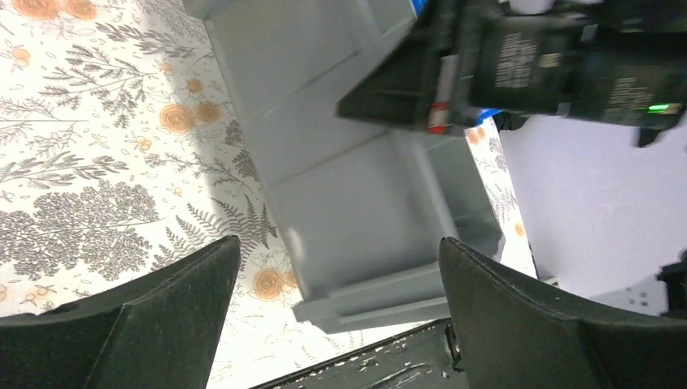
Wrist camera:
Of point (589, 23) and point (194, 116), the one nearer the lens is point (589, 23).
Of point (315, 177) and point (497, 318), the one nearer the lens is point (497, 318).
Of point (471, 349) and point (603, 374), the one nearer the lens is point (603, 374).
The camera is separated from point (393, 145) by 24.0 centimeters.
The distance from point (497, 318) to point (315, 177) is 20.4 centimeters.
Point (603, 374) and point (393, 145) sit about 19.4 centimeters from each other.
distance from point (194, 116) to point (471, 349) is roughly 43.8 centimeters
